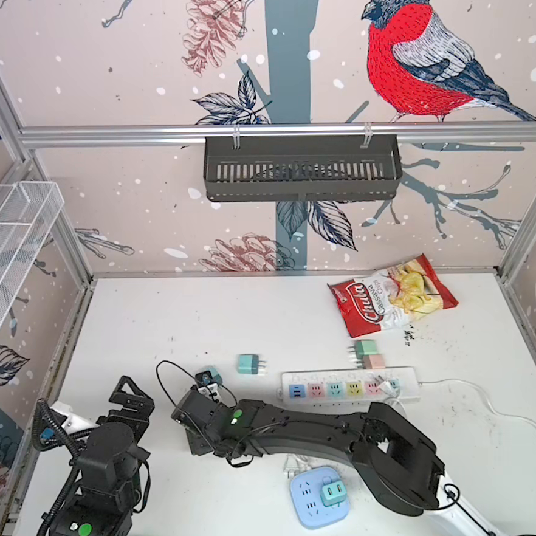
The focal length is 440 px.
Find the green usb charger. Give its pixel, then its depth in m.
(362, 347), 1.047 m
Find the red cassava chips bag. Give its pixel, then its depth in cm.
(387, 299), 111.5 cm
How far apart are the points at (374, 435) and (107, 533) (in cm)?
35.8
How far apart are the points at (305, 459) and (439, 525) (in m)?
0.19
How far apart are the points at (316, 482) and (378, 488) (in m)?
0.32
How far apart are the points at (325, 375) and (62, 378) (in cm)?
61.4
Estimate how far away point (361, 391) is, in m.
0.97
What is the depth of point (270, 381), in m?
1.02
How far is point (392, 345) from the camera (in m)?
1.09
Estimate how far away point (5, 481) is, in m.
0.92
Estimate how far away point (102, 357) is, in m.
1.06
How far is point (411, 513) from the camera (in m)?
0.55
